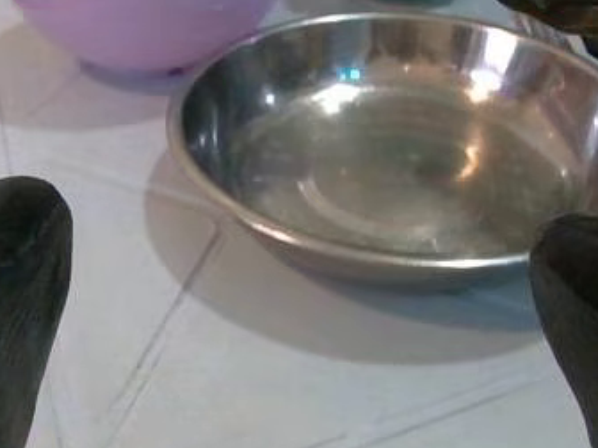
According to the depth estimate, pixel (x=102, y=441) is 0.18 m from the camera.
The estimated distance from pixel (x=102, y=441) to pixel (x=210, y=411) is 0.03 m.
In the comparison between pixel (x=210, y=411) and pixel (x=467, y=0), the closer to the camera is pixel (x=210, y=411).
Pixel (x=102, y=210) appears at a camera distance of 0.25 m.
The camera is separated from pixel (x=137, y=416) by 0.19 m.
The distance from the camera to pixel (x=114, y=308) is 0.22 m.
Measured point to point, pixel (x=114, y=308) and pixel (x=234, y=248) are 0.04 m apart.
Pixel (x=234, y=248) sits 0.24 m from the camera.
